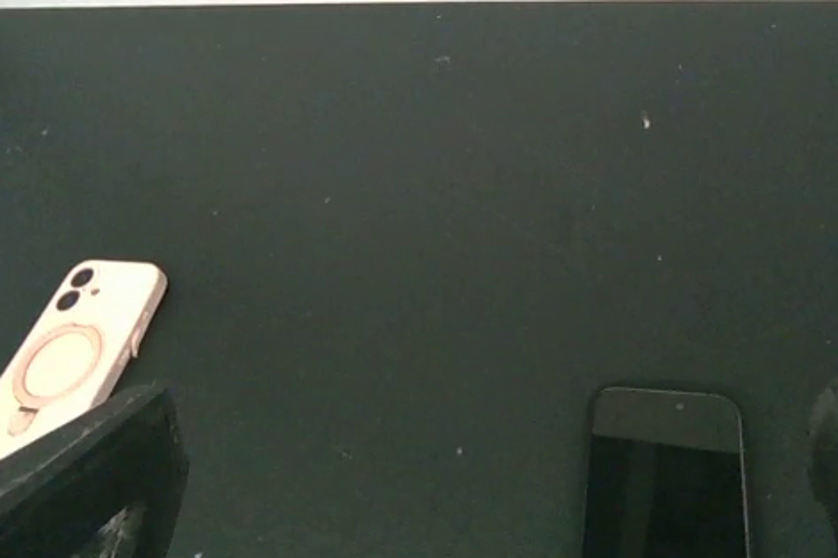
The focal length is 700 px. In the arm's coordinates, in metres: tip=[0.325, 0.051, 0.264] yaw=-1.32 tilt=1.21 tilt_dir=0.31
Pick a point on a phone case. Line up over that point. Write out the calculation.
Phone case: at (61, 364)
Where the gripper would land: below the image
Error right in the image ≈ -0.310 m
Error up in the image ≈ 0.163 m
Image right, in the arm's axes = (cos(yaw), sin(yaw)) = (cos(-1.32), sin(-1.32)) = (0.248, -0.969)
Image up, in the arm's axes = (-sin(yaw), cos(yaw)) = (0.969, 0.248)
Move = error right × image right + error up × image up = -0.310 × (0.248, -0.969) + 0.163 × (0.969, 0.248) = (0.081, 0.341) m
New position = tip + move = (0.325, 0.051) + (0.081, 0.341) = (0.406, 0.392) m
Distance to move = √(0.081² + 0.341²) = 0.350 m
Lined up already (within 0.02 m)? 0.350 ≥ 0.02, so no
